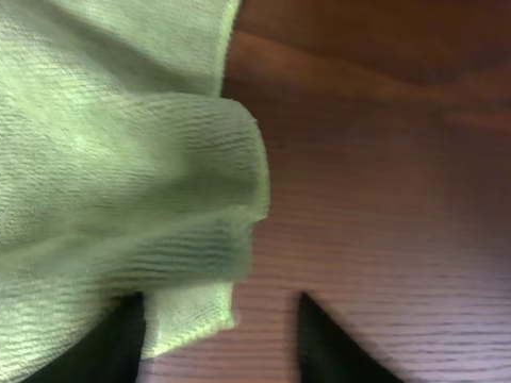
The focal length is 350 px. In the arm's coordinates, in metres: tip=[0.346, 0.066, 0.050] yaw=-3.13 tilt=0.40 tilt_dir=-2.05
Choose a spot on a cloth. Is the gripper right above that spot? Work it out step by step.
Cloth: pixel (75, 168)
Where the gripper would land: (194, 258)
Gap right in the image ≈ -0.047 m
Gap up in the image ≈ 0.040 m
Image right, in the arm's axes = (cos(yaw), sin(yaw)) = (cos(-3.13), sin(-3.13)) = (-1.000, -0.012)
Image up, in the arm's axes = (-sin(yaw), cos(yaw)) = (0.012, -1.000)
Move = gap right × image right + gap up × image up = -0.047 × (-1.000, -0.012) + 0.040 × (0.012, -1.000) = (0.047, -0.039) m
New position = tip + move = (0.346, 0.066) + (0.047, -0.039) = (0.393, 0.027) m
Length of the move = √(0.047² + (-0.039)²) = 0.061 m
Lined up (within 0.02 m)? 0.061 ≥ 0.02, so no
